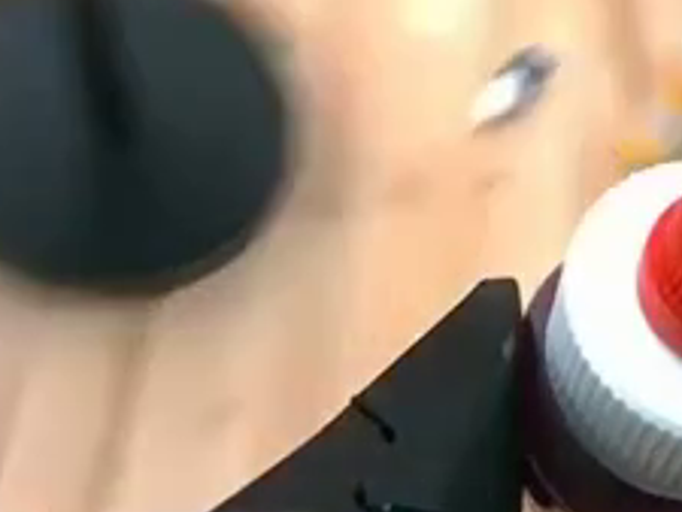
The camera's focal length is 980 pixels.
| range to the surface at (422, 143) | 481 millimeters |
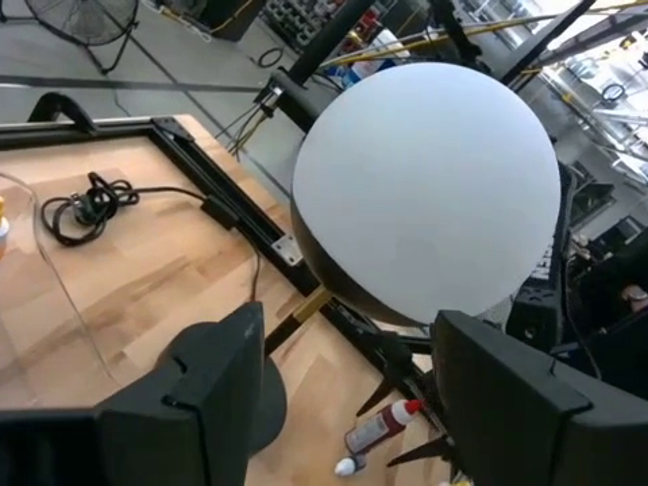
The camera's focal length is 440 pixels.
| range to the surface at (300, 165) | 324 millimeters |
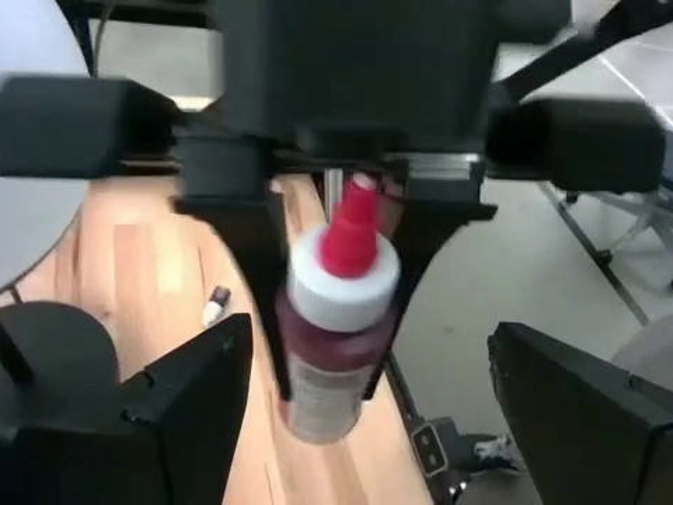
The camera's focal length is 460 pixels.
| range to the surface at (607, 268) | 2136 millimeters |
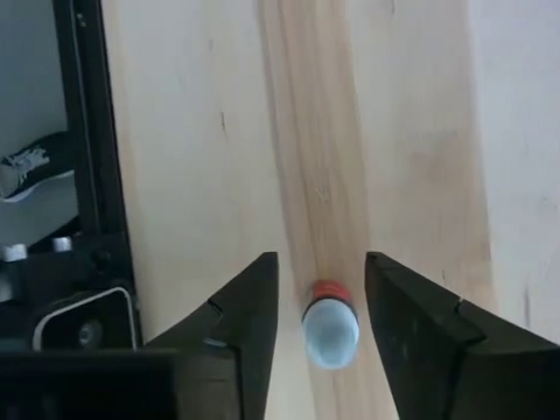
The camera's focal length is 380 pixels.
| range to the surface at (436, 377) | 72 millimeters |
